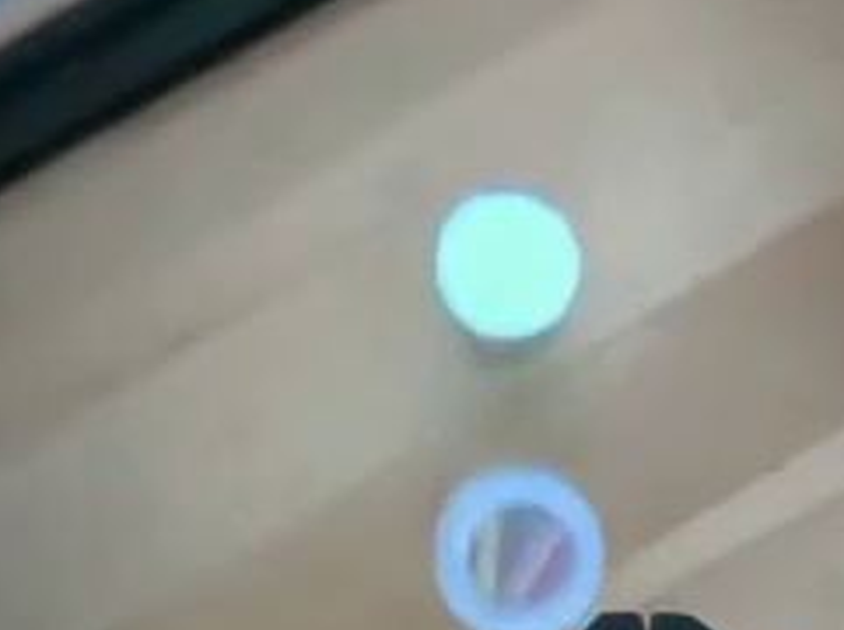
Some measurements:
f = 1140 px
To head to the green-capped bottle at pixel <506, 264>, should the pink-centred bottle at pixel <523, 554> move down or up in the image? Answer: up
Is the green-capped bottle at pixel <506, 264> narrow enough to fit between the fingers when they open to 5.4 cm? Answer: yes
